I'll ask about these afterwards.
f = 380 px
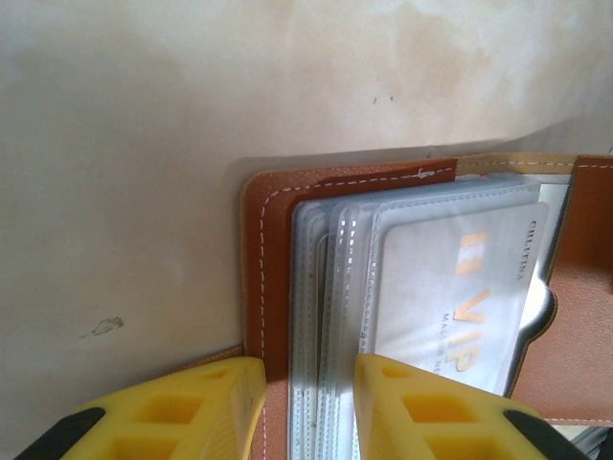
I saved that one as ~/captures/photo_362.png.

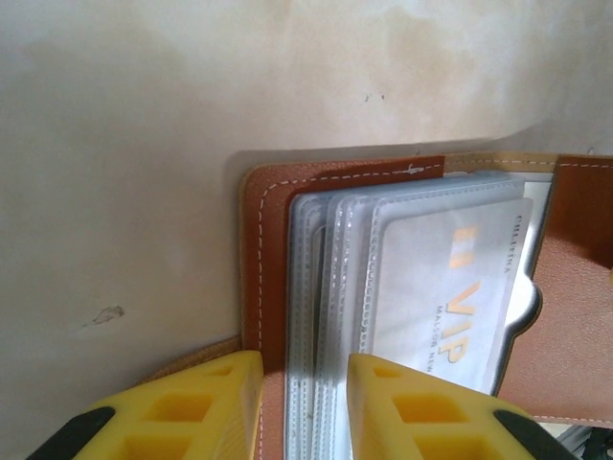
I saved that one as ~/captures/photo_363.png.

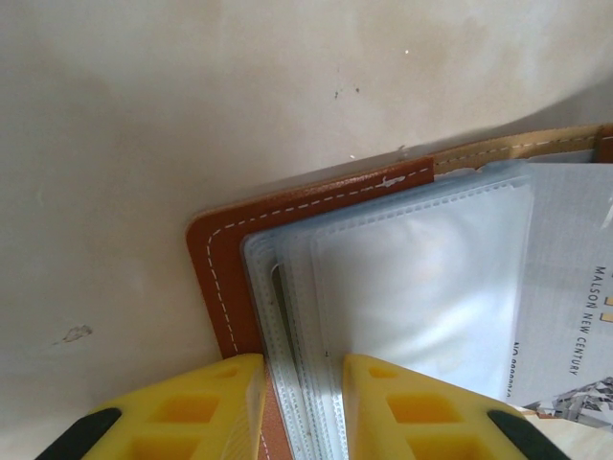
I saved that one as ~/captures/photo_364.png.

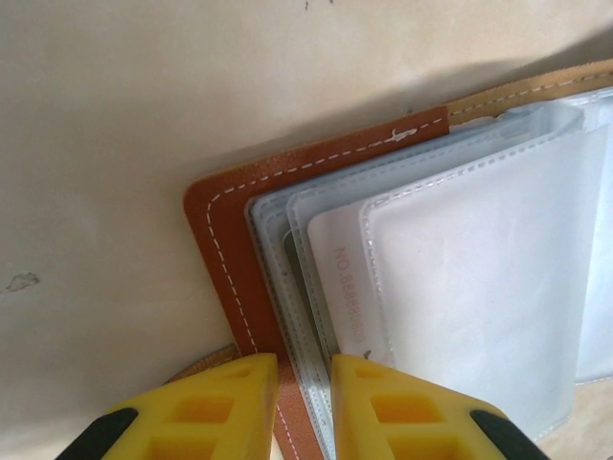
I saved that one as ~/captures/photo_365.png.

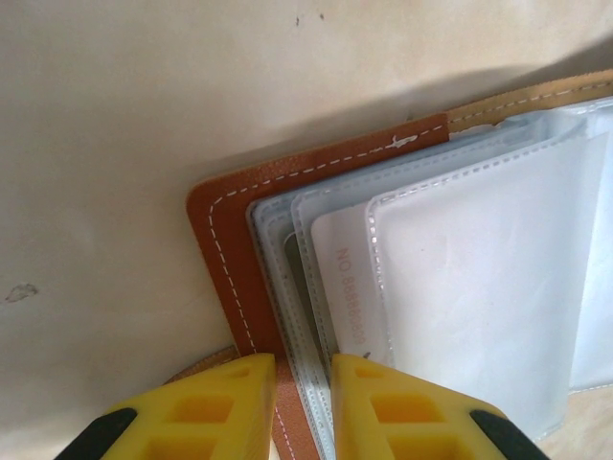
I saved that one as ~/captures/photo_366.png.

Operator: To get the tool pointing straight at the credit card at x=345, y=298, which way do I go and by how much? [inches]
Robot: right: 0.4, up: 0.9
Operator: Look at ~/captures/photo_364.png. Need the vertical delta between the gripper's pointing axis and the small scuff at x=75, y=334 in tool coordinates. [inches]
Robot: up: 0.8
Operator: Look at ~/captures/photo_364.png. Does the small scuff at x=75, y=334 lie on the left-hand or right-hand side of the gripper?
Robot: left
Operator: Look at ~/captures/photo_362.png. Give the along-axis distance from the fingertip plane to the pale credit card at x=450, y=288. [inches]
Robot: 0.4
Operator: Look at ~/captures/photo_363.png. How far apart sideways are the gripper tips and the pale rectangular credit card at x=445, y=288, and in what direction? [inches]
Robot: right: 1.5
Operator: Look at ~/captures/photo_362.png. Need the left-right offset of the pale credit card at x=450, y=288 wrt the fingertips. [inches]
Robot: right: 1.5
